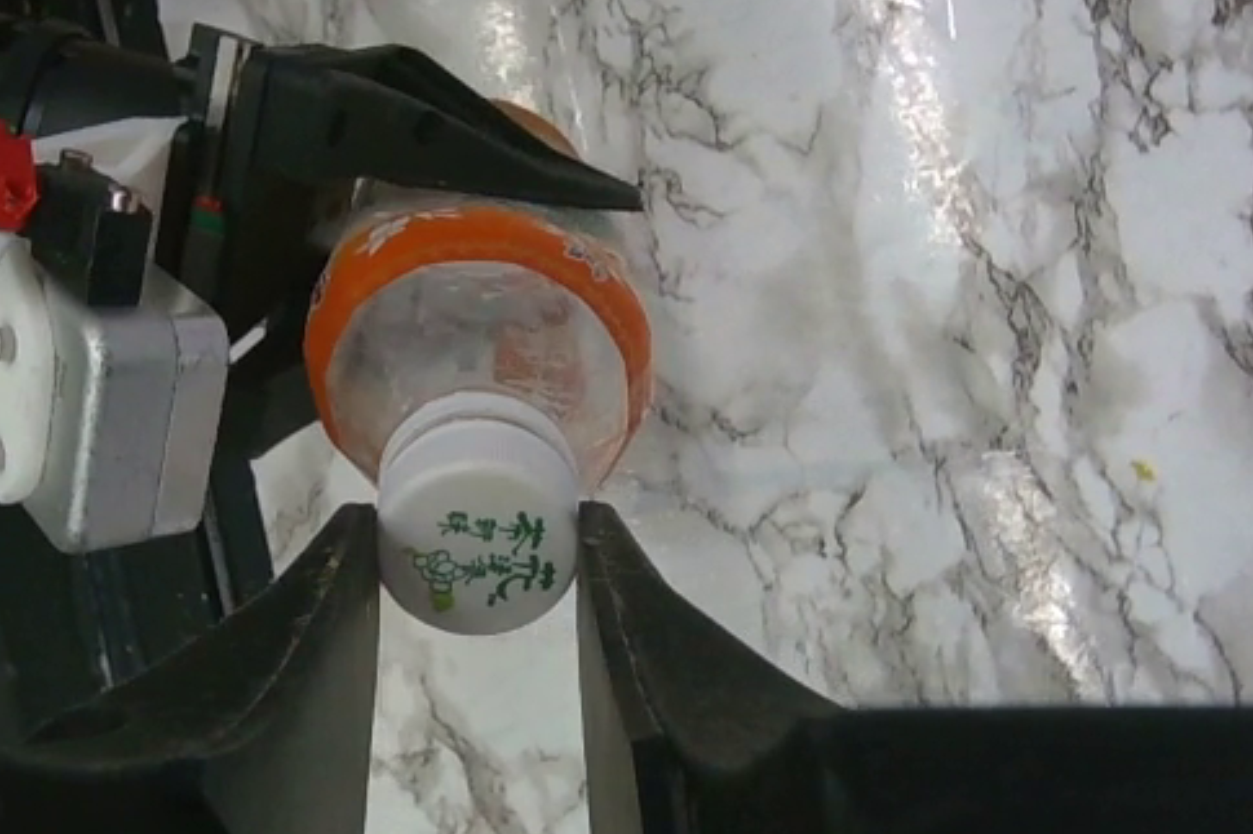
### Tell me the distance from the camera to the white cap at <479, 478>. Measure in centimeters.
Approximately 13.3 cm

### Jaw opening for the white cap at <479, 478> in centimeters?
Approximately 2.6 cm

